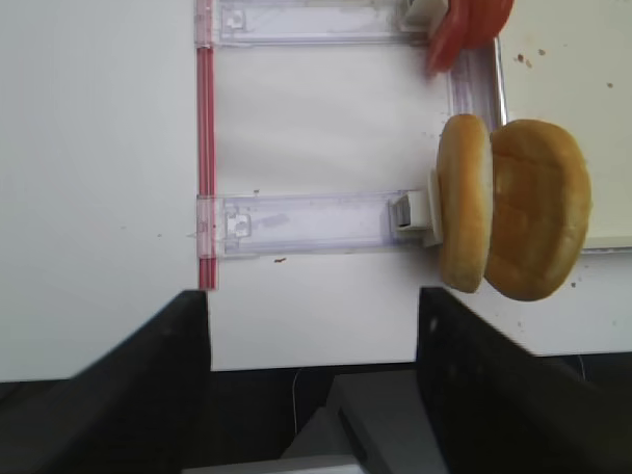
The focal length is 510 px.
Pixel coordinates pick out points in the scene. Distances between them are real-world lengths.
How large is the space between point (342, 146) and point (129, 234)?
144 mm

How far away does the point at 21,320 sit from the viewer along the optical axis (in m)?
0.30

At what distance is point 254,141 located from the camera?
1.054 feet

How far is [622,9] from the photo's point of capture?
0.34 m

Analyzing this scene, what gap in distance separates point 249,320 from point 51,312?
0.383 feet

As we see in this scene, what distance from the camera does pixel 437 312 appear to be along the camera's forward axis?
0.341ft

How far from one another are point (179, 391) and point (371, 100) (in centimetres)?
26.8

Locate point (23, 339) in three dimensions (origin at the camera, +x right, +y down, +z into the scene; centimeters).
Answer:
(-17.1, 6.0, 30.3)

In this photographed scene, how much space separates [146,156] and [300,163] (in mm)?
97

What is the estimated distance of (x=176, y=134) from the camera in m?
0.32

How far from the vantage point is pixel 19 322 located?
0.30 m

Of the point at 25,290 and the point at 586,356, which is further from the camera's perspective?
the point at 586,356

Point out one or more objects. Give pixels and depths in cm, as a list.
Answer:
- bun halves (512, 205): 26.2 cm

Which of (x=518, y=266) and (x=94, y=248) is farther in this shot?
(x=94, y=248)

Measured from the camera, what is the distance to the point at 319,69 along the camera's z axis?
328mm

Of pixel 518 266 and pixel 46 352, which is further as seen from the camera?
pixel 46 352

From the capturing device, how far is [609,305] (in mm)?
329

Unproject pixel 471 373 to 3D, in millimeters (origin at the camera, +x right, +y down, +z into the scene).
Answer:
(26, 23, 88)
